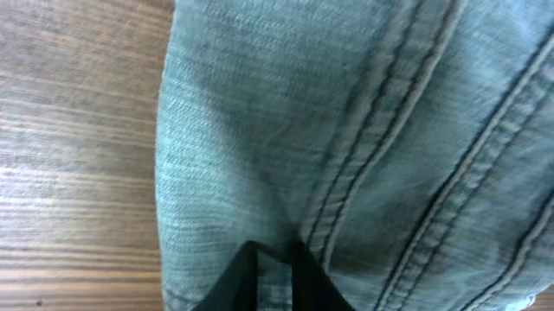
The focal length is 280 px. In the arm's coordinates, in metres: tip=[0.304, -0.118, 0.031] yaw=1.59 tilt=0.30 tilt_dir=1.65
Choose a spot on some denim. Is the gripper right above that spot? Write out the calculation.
Denim: at (357, 111)
Where the gripper would land: (261, 222)
Error right in the picture ≈ 0.038 m
Error up in the picture ≈ 0.041 m
Picture right, in the arm's axes = (cos(yaw), sin(yaw)) = (cos(1.59), sin(1.59)) = (-0.019, 1.000)
Picture up, in the arm's axes = (-sin(yaw), cos(yaw)) = (-1.000, -0.019)
Move = error right · picture right + error up · picture up = 0.038 · (-0.019, 1.000) + 0.041 · (-1.000, -0.019) = (-0.042, 0.037) m
Target = tip + move = (0.304, -0.118) + (-0.042, 0.037) = (0.262, -0.081) m
Length of the move = √((-0.042)² + 0.037²) = 0.056 m
Lined up (within 0.02 m)? 0.056 ≥ 0.02, so no
